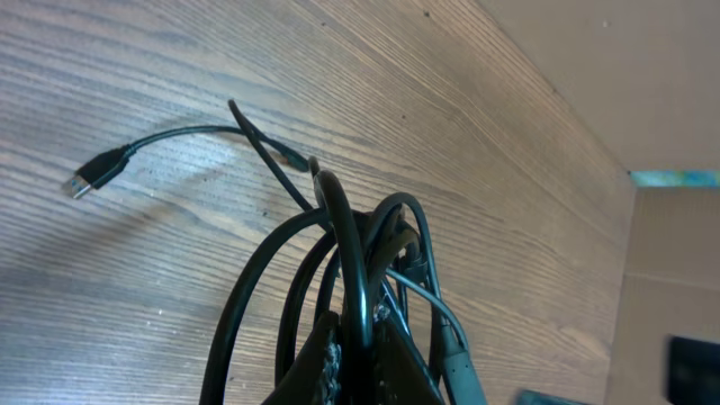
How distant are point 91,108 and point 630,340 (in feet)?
3.26

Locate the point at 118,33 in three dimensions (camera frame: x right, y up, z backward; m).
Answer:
(-0.169, 0.119, -0.252)

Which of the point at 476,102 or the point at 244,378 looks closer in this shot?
the point at 244,378

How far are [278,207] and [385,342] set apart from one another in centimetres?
26.3

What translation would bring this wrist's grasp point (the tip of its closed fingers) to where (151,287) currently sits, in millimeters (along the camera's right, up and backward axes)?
(-154, -28, -172)

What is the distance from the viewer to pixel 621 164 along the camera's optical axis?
800mm

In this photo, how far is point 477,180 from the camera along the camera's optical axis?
1.621 ft

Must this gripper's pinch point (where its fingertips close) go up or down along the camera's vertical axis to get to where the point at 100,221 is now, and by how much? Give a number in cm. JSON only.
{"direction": "up", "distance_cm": 2.1}

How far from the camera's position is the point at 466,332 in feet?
1.60

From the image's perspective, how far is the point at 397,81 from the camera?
0.41 m

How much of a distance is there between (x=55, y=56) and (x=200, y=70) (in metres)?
0.09

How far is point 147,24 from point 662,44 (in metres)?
0.59

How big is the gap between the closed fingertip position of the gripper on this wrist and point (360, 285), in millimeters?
18

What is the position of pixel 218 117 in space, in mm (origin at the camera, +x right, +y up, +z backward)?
(-115, 69, -294)

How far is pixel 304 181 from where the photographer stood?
0.34 meters

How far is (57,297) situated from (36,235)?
0.04 meters

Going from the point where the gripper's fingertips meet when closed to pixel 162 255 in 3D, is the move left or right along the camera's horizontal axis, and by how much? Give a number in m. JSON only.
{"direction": "left", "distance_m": 0.147}

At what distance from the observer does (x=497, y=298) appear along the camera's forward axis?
0.53 meters

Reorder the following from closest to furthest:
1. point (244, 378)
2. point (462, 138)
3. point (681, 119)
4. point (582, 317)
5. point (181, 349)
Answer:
point (181, 349) < point (244, 378) < point (462, 138) < point (681, 119) < point (582, 317)

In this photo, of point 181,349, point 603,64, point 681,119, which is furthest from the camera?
point 681,119

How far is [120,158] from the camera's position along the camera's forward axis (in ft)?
0.83

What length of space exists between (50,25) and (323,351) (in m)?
0.29

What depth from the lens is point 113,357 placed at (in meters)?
0.25

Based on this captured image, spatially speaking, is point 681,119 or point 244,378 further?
point 681,119

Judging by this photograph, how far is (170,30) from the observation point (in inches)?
10.70

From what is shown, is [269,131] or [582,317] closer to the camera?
[269,131]

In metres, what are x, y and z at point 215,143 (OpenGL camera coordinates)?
(-0.117, 0.048, -0.292)
